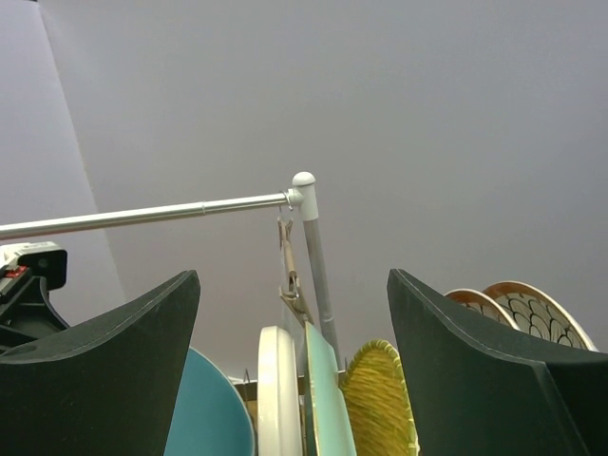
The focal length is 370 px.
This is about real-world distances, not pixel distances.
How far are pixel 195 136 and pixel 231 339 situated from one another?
0.510 meters

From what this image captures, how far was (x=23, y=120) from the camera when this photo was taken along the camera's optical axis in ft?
2.544

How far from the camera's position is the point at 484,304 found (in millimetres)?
303

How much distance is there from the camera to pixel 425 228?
0.684m

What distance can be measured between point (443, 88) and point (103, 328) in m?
0.629

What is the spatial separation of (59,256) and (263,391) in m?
0.238

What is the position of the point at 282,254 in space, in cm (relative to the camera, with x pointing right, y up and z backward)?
(-3.5, -3.5, -54.1)

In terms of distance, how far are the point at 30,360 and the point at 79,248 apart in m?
0.993

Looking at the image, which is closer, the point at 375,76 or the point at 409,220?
the point at 375,76

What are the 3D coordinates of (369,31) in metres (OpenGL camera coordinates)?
(0.103, 0.327, -0.611)

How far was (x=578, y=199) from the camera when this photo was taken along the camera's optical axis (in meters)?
0.583

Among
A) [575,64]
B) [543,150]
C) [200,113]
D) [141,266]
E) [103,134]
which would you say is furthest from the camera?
[141,266]

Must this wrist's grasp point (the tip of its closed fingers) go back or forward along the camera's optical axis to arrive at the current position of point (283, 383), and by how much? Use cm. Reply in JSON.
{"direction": "forward", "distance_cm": 11.2}

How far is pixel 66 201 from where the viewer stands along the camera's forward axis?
34.34 inches

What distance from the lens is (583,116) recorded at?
54.5cm

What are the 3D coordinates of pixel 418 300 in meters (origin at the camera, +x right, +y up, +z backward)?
(0.032, -0.020, -0.107)

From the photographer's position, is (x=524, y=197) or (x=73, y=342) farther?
(x=524, y=197)

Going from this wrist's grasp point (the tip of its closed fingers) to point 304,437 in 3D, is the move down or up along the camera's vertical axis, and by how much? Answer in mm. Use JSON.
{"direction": "down", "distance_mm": 125}

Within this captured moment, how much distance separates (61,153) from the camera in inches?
33.56

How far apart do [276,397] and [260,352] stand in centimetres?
3.9

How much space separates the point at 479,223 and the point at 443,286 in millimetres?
139

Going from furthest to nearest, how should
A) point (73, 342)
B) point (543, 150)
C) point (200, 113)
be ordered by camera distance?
1. point (200, 113)
2. point (543, 150)
3. point (73, 342)

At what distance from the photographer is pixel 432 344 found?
9.5cm

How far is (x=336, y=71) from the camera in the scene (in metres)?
0.648

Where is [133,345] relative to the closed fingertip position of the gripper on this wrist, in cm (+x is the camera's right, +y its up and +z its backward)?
(-3.8, -1.0, 5.5)

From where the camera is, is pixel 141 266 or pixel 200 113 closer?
pixel 200 113

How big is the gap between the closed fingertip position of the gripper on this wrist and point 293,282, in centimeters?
30.2
